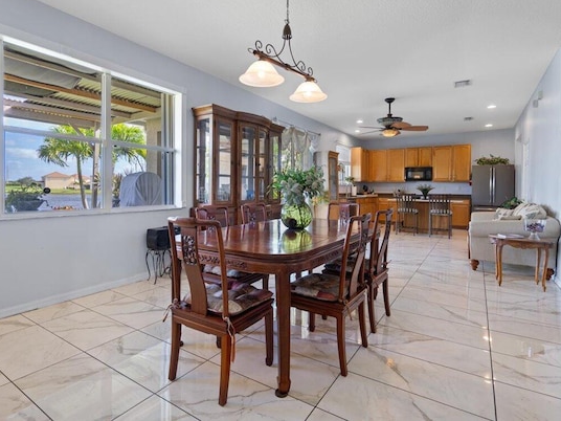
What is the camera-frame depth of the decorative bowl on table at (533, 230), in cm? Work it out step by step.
Edge pixels: (524, 223), (546, 223)
Real size across the view ≈ 25.2 cm
Size in pixels = 546 - 524 = 22 px
Focal length ≈ 320 px
Depth = focal length * real size / size in pixels = 320 * 25.2 / 22 = 366.5 cm
